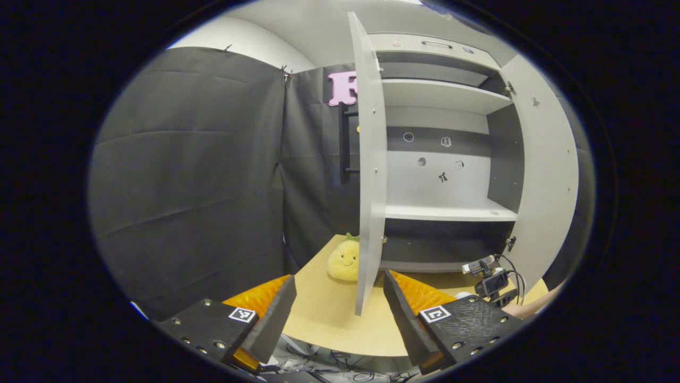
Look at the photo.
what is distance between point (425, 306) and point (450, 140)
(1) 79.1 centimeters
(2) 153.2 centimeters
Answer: (1) 79.1 centimeters
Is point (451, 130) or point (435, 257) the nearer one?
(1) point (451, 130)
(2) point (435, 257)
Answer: (2) point (435, 257)
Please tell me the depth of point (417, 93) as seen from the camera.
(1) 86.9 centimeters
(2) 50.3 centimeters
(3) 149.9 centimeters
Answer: (2) 50.3 centimeters
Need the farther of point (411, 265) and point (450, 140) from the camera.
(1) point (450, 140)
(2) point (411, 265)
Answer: (1) point (450, 140)
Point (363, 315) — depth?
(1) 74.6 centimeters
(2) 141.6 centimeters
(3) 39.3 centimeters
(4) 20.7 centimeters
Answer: (3) 39.3 centimeters
